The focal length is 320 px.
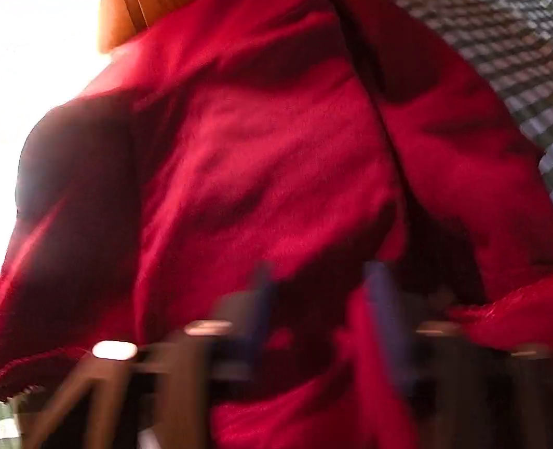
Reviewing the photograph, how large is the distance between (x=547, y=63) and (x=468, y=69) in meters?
0.18

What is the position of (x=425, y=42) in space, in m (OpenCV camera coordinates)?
(0.106, -0.133, 0.188)

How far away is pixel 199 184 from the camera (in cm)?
16.3

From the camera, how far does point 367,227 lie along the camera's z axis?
0.13 meters

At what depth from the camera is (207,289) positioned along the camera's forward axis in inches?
5.49

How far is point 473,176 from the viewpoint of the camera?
0.438 ft

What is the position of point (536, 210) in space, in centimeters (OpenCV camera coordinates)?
(12.6, -0.4, 11.8)

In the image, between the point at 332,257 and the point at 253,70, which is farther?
the point at 253,70

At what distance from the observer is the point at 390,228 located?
0.13 meters

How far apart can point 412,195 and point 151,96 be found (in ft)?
0.63

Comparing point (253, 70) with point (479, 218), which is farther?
point (253, 70)

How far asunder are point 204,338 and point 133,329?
0.10 meters

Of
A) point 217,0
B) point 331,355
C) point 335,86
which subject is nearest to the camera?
point 331,355

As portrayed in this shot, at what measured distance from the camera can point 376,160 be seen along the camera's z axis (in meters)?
0.14

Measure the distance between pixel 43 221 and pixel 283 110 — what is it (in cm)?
17.4

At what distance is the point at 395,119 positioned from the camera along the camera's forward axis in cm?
16.3

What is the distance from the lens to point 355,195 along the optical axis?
0.14 meters

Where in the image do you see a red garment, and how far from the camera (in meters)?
(238, 135), 0.176 meters
